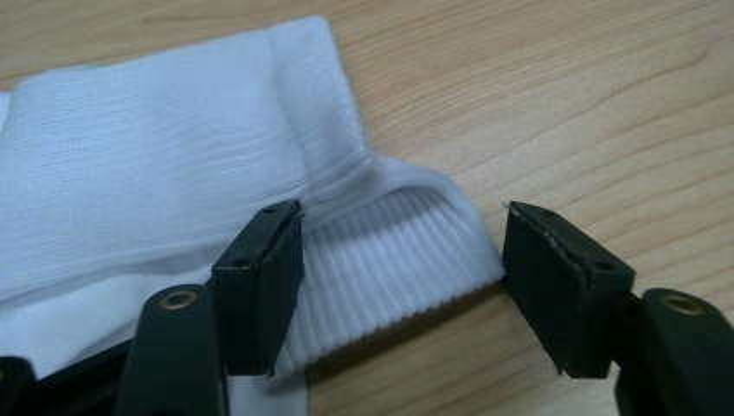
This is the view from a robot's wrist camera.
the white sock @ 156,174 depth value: 10.0 centimeters
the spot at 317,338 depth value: 8.6 centimeters
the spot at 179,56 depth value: 12.1 centimeters
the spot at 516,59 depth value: 13.7 centimeters
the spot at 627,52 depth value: 13.6 centimeters
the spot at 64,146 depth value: 10.1 centimeters
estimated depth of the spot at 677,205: 11.4 centimeters
